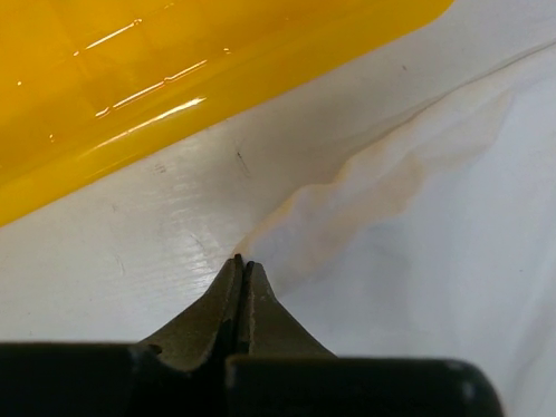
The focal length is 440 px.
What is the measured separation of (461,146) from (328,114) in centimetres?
6.3

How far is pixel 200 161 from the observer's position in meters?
0.196

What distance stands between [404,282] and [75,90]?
0.580 feet

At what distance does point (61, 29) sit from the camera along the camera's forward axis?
0.177 meters

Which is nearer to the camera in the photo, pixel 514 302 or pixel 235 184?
pixel 235 184

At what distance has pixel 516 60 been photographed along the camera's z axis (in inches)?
7.57

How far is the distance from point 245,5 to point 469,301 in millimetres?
177

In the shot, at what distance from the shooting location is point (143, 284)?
210mm

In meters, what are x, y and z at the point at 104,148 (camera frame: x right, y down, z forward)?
(-0.077, -0.026, 0.191)

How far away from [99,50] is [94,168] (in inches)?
1.98

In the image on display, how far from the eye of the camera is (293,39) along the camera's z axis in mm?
184

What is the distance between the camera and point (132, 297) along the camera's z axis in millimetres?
212

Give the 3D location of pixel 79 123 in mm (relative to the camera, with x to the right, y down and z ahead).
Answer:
(-86, -37, 188)

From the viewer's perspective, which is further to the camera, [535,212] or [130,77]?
[535,212]

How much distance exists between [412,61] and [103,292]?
0.586ft

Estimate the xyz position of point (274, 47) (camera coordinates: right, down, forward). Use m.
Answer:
(-0.002, -0.068, 0.185)

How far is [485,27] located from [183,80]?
0.130m

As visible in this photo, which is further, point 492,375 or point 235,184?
point 492,375

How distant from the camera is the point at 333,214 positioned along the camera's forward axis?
0.200 m

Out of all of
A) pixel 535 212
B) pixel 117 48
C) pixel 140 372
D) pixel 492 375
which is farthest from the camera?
pixel 492 375

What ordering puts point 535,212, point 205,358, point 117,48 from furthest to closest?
point 535,212, point 117,48, point 205,358

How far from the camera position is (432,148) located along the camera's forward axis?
201 millimetres

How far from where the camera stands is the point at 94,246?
20.4 centimetres
